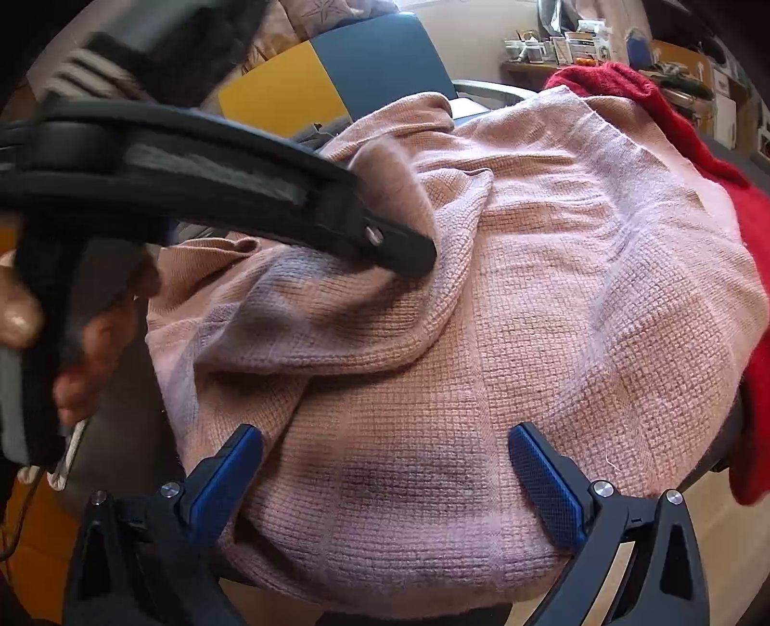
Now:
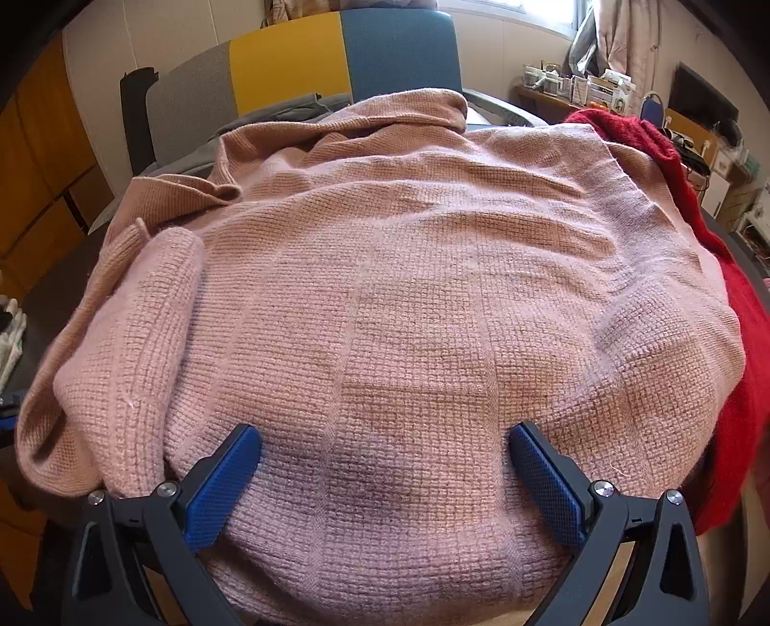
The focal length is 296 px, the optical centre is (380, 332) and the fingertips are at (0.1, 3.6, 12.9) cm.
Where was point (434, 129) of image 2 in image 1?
[421, 136]
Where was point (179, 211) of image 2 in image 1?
[207, 270]
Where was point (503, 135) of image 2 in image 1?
[488, 121]
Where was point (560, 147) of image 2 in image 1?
[542, 117]
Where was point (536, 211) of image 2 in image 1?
[526, 193]
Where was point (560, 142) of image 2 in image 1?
[540, 112]
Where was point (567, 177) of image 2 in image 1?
[555, 146]
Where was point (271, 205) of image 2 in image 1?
[285, 249]
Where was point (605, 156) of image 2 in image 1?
[585, 112]
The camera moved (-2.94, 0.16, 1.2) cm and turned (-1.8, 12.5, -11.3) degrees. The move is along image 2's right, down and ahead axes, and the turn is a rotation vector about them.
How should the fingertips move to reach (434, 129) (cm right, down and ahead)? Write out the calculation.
In image 1: (421, 136)
Lens distortion: significant, but it mostly cancels in the depth
Corrected for the turn = (421, 136) rotated by (1.8, -12.5, 11.3) degrees = (395, 132)
Parallax in x = 395 - 434 = -39 px
Pixels from centre = 395 - 380 = 15 px
Depth = (focal length * move right - pixels from centre * move ahead) / parallax = (296 * (-2.94) - 15 * 1.2) / (-39) = (-870.24 - 18) / (-39) = -888.24 / (-39) = 22.8 cm
Right of the camera ~ 5.0 cm
Down from the camera ~ -19.1 cm
Offset = (right, down, depth) - fingertips = (5.0, -19.1, 22.8) - (0.1, 3.6, 12.9) = (4.9, -22.7, 9.9) cm
Would closing now pinch that exact spot? no
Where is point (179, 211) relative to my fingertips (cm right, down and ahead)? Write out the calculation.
In image 1: (207, 270)
Lens distortion: too large to triangulate
Depth ~ 20.8 cm
Right of the camera ~ -18.5 cm
Down from the camera ~ -11.1 cm
Offset = (right, down, depth) - fingertips = (-18.5, -11.1, 20.8) - (0.1, 3.6, 12.9) = (-18.6, -14.7, 7.9) cm
Would closing now pinch that exact spot? no
